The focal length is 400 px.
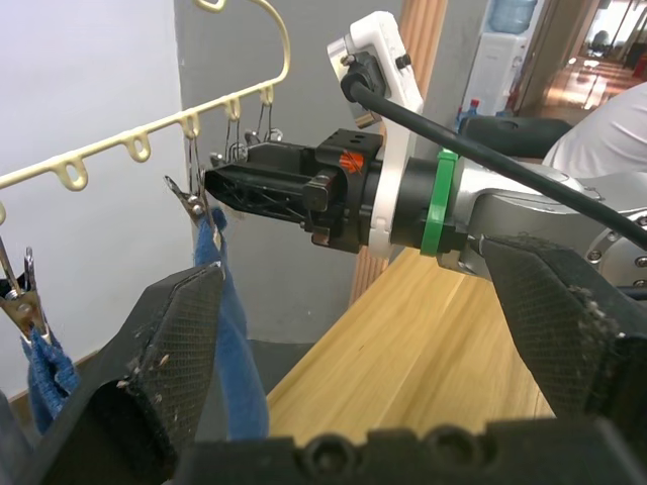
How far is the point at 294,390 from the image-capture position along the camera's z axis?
0.38 meters

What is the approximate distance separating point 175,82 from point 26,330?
0.96m

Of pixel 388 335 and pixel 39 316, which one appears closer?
pixel 39 316

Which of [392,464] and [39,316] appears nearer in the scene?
[392,464]

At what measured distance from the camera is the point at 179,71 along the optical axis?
92.0 centimetres

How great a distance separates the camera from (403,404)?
1.239 feet

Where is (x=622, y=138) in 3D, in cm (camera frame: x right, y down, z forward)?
(60.1, -20.4, 80.4)

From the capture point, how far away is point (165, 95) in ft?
3.13

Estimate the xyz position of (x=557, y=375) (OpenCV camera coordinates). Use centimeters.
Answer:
(4.4, 2.6, 7.5)

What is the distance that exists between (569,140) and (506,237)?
93.9cm

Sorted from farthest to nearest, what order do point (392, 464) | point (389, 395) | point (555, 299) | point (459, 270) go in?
point (389, 395) → point (459, 270) → point (555, 299) → point (392, 464)

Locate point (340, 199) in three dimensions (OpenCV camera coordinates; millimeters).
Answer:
(8, -20, 204)

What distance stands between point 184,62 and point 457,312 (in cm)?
80.4

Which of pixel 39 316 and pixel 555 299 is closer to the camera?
pixel 555 299

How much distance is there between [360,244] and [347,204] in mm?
24

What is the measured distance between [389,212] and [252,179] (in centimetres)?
7.2

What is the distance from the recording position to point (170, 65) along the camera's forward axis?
0.93 meters

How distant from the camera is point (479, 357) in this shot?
1.442 feet

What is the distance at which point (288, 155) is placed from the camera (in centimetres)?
21.2

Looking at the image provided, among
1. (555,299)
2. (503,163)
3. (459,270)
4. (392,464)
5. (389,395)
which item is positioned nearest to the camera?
(392,464)

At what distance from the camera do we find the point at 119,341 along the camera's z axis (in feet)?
0.22

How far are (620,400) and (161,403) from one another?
7.5 centimetres

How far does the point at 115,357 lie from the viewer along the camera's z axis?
0.212ft
